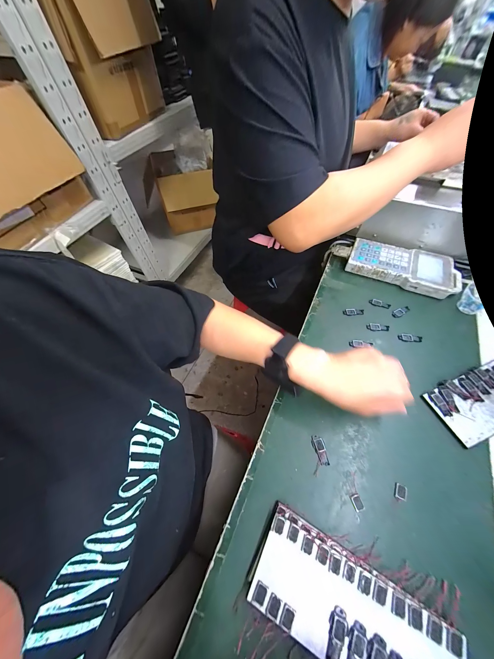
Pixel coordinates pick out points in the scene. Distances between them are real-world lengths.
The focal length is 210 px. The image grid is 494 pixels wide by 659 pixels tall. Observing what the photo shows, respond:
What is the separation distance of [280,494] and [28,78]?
102.0 centimetres

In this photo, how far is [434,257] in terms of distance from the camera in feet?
1.53

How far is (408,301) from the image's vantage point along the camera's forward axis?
44.2 centimetres

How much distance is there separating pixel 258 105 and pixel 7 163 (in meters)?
0.76

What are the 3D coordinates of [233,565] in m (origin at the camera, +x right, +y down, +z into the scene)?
(-0.016, 0.281, 0.256)

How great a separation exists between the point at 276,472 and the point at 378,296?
391mm

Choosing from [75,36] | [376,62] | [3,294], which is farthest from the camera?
[376,62]

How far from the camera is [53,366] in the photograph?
147 mm

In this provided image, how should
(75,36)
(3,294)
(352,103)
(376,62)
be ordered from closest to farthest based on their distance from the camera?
(3,294) → (352,103) → (75,36) → (376,62)

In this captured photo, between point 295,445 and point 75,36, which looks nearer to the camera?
point 295,445

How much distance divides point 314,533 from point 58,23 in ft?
3.67

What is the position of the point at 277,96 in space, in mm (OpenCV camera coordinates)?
(43, -330, 303)

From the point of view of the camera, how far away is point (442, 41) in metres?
1.30

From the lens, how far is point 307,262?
0.60 meters

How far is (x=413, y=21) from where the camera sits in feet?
2.52

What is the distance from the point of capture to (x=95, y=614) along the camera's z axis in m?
0.18

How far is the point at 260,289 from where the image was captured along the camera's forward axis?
67.6 cm

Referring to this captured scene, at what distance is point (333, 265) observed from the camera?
0.51m

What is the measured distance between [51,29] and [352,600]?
1174 mm

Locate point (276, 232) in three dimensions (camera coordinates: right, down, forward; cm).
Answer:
(5.4, -17.6, 38.9)

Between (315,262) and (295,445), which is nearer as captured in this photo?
(295,445)

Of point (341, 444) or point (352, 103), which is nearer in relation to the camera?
point (341, 444)

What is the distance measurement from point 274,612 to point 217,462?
229 millimetres
